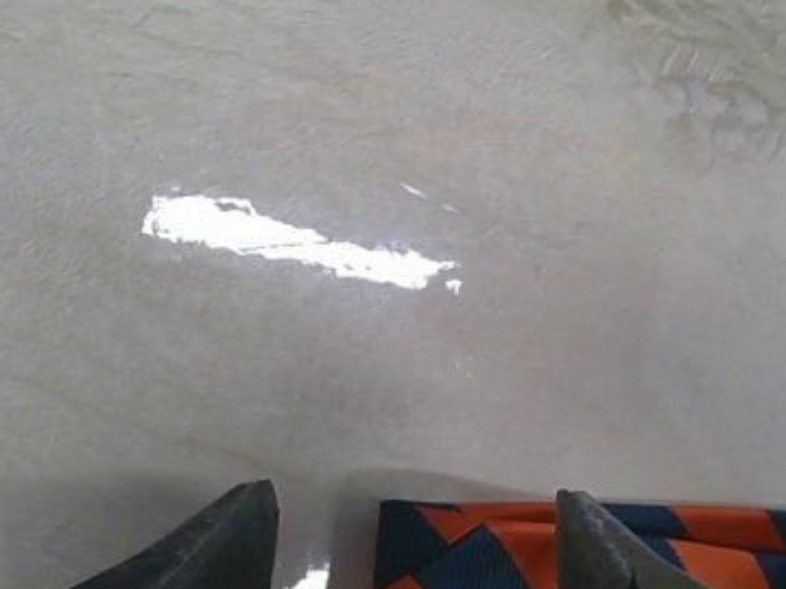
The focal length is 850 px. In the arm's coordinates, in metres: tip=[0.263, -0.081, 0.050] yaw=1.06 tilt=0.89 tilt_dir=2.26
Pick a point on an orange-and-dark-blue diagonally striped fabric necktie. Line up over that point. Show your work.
Orange-and-dark-blue diagonally striped fabric necktie: at (461, 572)
Going straight down, the gripper lands at: (339, 473)
Gap right in the image ≈ 0.021 m
Gap up in the image ≈ -0.019 m
Image right, in the arm's axes = (cos(yaw), sin(yaw)) = (cos(1.06), sin(1.06)) = (0.489, 0.872)
Image up, in the arm's axes = (-sin(yaw), cos(yaw)) = (-0.872, 0.489)
Move = gap right × image right + gap up × image up = 0.021 × (0.489, 0.872) + (-0.019) × (-0.872, 0.489) = (0.027, 0.009) m
Target = tip + move = (0.263, -0.081) + (0.027, 0.009) = (0.290, -0.072) m
Length of the move = √(0.027² + 0.009²) = 0.028 m
Lined up before the move (within 0.02 m)? 0.028 ≥ 0.02, so no
